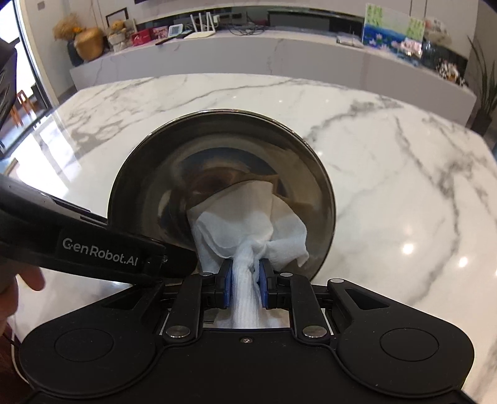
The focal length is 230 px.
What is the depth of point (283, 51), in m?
1.10
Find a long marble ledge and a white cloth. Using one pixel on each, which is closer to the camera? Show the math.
Long marble ledge: pixel (415, 180), depth ≈ 23.1 cm
White cloth: pixel (244, 223), depth ≈ 13.8 cm
Compare the depths: 13.8 < 23.1
Closer: white cloth
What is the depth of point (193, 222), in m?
0.14
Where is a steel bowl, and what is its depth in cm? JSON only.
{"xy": [201, 153], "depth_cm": 12.5}
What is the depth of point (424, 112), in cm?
33.6
